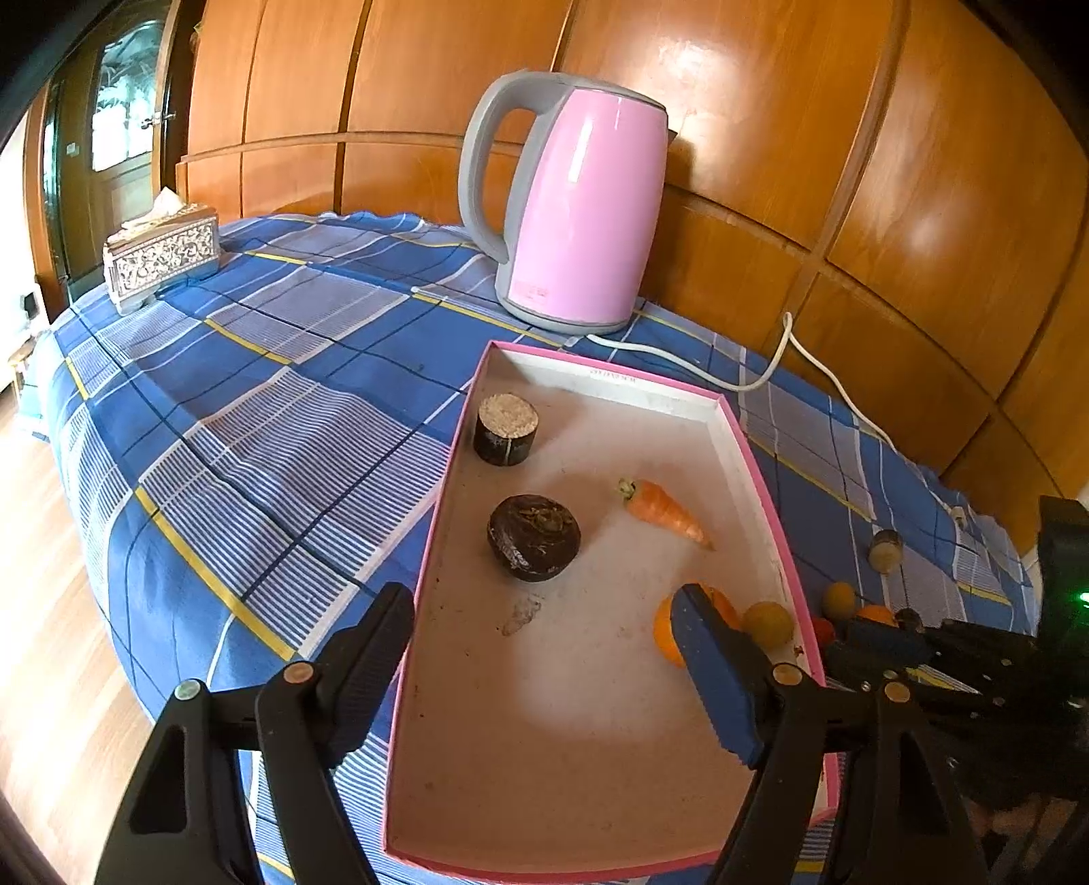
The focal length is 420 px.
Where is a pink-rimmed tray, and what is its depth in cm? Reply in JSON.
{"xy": [442, 519], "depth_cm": 18.6}
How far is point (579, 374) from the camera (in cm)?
29.9
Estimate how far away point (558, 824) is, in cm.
11.9
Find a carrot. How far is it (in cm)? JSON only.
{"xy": [663, 511], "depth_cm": 22.6}
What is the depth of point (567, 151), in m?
0.27
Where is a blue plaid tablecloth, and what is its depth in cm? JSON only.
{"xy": [286, 380], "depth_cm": 26.4}
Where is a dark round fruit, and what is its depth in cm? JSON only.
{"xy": [535, 537], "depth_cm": 18.5}
